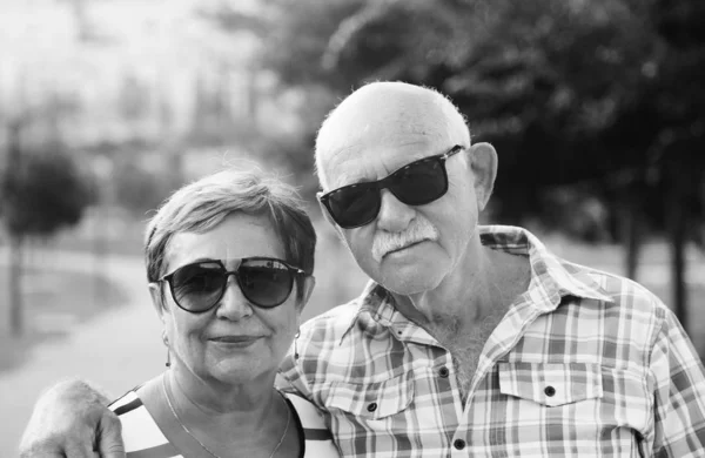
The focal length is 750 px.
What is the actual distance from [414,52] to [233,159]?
744 centimetres

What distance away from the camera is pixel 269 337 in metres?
2.14

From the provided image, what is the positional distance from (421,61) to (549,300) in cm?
759

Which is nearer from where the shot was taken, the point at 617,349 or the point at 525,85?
the point at 617,349

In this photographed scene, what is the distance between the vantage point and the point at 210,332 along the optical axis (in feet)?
6.84

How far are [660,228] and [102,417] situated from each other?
13.3 metres

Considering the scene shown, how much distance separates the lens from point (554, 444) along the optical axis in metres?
2.09

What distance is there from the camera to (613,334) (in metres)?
2.21

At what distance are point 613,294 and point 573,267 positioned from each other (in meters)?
0.18

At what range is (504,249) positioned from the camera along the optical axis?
264 centimetres

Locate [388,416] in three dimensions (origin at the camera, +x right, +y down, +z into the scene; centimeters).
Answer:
(11, 56, 224)

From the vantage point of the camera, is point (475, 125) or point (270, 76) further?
point (270, 76)

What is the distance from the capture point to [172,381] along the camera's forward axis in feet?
7.45

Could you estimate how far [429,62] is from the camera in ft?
30.7

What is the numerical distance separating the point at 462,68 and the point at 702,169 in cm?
302

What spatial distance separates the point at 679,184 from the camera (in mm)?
9398

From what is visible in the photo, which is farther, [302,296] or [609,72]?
[609,72]

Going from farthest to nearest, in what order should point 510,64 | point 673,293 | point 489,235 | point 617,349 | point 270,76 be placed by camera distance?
point 270,76
point 673,293
point 510,64
point 489,235
point 617,349

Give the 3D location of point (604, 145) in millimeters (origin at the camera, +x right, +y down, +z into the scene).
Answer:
(3048, -1016, 9016)

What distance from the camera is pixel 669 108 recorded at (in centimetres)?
745

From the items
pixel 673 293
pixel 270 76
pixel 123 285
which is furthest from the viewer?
pixel 123 285

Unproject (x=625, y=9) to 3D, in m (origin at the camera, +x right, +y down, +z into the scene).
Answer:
(2.63, -2.11, 7.17)

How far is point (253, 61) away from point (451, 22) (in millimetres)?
5147
